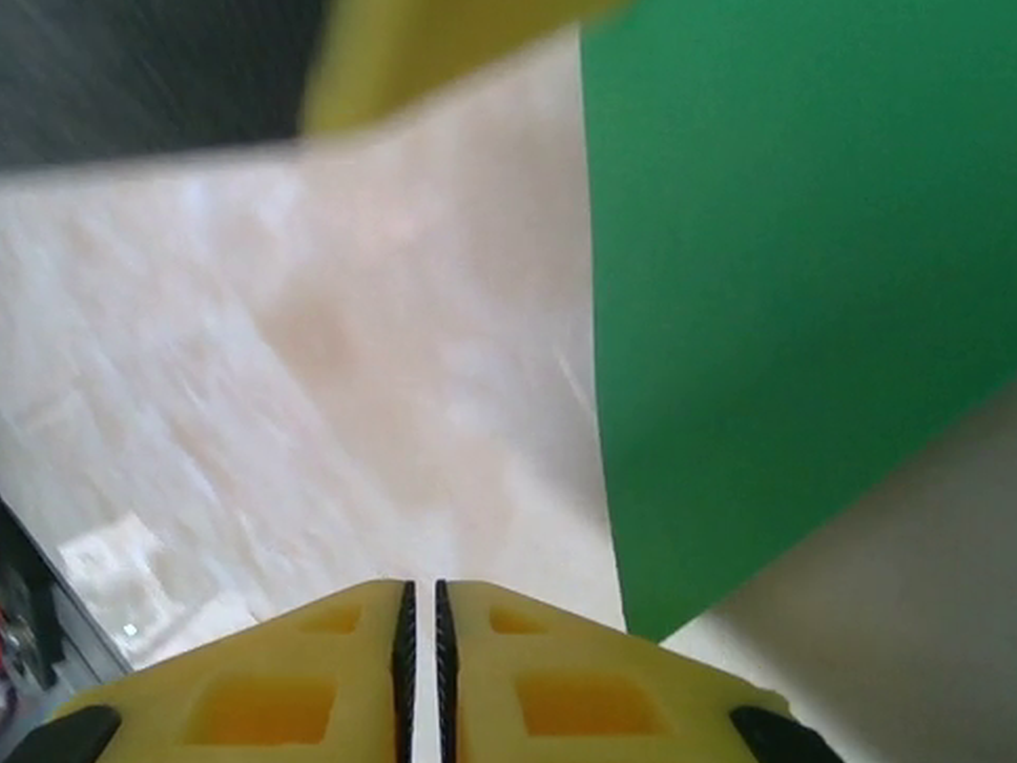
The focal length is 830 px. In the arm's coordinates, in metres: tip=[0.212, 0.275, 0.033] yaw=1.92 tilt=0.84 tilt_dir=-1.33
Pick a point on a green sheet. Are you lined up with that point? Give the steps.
Green sheet: at (839, 108)
Spot straight below the gripper: (564, 531)
Gap right in the picture ≈ 0.025 m
Gap up in the picture ≈ 0.058 m
Picture right, in the arm's axes = (cos(yaw), sin(yaw)) = (cos(1.92), sin(1.92)) = (-0.342, 0.940)
Picture up, in the arm's axes = (-sin(yaw), cos(yaw)) = (-0.940, -0.342)
Move = gap right × picture right + gap up × picture up = 0.025 × (-0.342, 0.940) + 0.058 × (-0.940, -0.342) = (-0.063, 0.004) m
Goal = tip + move = (0.212, 0.275) + (-0.063, 0.004) = (0.149, 0.279) m
Length of the move = √((-0.063)² + 0.004²) = 0.063 m
Lined up (within 0.02 m)? 0.063 ≥ 0.02, so no
